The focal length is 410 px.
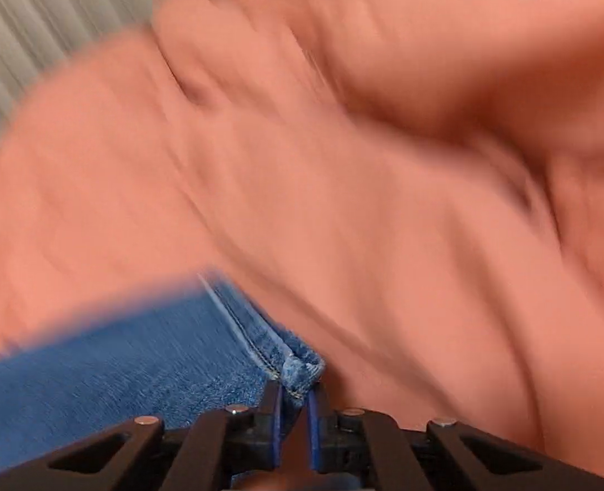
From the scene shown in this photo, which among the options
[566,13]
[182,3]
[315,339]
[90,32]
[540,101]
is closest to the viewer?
[566,13]

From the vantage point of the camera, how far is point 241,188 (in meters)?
0.26

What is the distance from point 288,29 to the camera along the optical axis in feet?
1.23

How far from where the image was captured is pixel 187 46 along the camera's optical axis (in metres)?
0.43

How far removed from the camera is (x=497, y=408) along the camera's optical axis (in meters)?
0.12

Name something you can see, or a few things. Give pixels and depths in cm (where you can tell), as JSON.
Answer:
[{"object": "rumpled orange duvet", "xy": [525, 83], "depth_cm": 14.1}, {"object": "pant leg", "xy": [109, 372]}]

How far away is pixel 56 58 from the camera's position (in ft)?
3.86

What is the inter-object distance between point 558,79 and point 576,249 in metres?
0.07

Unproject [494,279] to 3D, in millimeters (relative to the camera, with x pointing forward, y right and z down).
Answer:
(132, 66, 11)

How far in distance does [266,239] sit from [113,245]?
17.7 cm

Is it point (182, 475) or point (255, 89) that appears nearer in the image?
point (182, 475)

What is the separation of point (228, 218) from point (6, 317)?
266 mm

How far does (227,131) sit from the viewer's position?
0.30m

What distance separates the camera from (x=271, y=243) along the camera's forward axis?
23.2 centimetres

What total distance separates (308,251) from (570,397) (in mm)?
137

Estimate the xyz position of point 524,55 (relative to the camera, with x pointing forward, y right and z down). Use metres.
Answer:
(0.131, 0.084, -0.076)

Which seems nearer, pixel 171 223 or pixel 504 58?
pixel 504 58

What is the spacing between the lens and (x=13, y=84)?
110.0 centimetres
